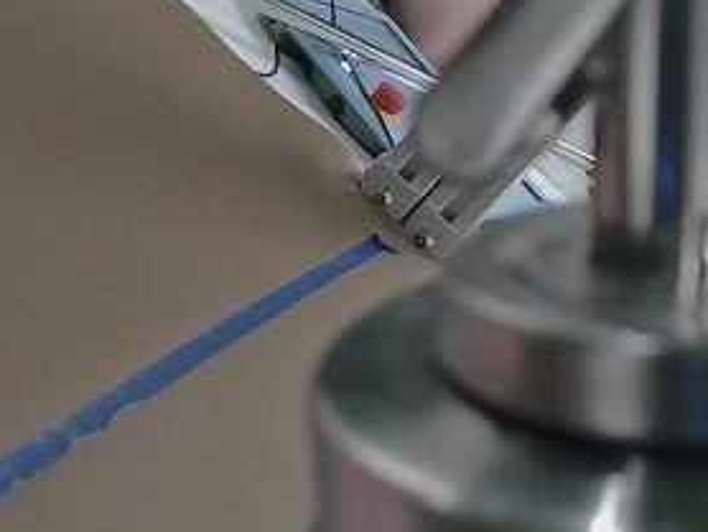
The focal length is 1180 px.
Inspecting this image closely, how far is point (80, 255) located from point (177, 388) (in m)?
0.065

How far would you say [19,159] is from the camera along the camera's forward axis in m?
0.484

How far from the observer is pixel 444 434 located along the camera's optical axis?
18.3 centimetres

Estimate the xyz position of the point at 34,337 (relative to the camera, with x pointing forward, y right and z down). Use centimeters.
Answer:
(40.9, -10.5, 2.4)

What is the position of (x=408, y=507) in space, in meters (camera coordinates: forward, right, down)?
(0.174, 0.008, 0.036)

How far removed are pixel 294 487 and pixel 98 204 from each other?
0.145 metres

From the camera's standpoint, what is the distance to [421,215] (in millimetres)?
656

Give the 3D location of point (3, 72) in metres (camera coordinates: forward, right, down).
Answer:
(0.528, -0.144, -0.080)

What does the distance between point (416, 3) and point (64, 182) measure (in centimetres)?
109.9

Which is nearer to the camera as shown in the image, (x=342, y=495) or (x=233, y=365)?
(x=342, y=495)

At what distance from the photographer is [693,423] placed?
0.167m

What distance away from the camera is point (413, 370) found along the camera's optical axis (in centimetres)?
20.2

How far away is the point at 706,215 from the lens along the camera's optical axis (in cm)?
18.7

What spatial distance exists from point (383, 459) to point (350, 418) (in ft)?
0.046

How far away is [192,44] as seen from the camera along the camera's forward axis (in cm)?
68.3

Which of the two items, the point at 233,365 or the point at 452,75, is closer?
the point at 452,75

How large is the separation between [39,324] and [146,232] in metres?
0.095

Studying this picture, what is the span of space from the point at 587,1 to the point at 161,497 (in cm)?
26.5

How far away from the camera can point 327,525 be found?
197mm

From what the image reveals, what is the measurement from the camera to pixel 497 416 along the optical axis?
183 millimetres
